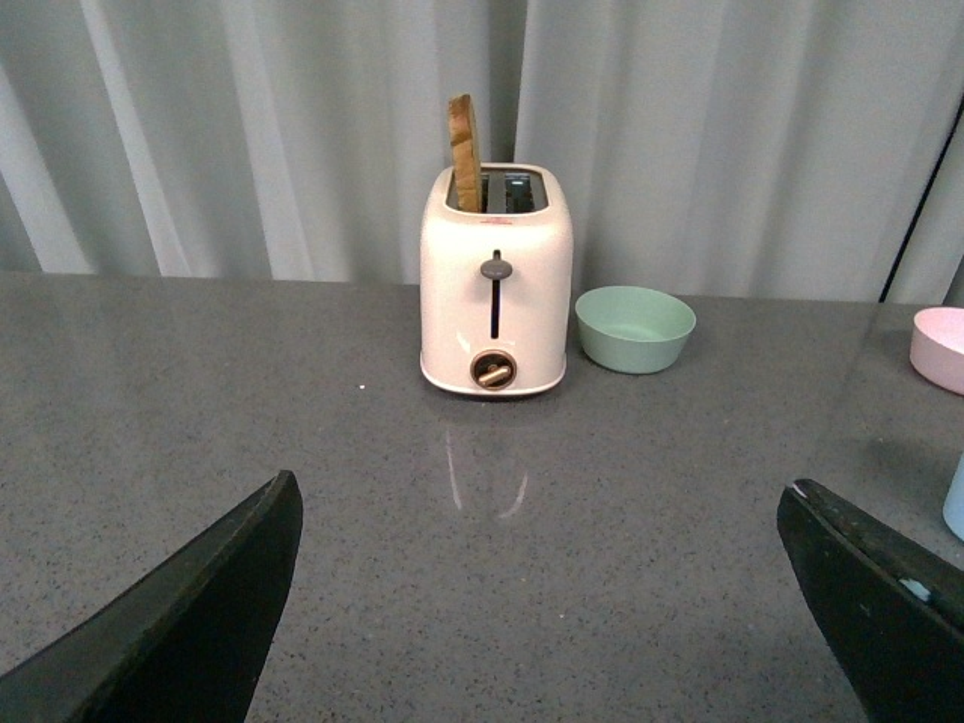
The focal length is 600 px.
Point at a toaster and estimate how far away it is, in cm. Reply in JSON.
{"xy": [497, 264], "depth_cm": 45.4}
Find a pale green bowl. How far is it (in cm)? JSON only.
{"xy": [634, 327], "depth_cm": 66.8}
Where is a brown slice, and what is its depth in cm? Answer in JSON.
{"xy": [463, 139], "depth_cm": 49.5}
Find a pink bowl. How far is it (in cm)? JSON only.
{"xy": [939, 327], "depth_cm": 63.2}
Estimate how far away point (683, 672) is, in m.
0.330
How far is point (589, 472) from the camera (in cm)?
47.2
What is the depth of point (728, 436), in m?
0.514
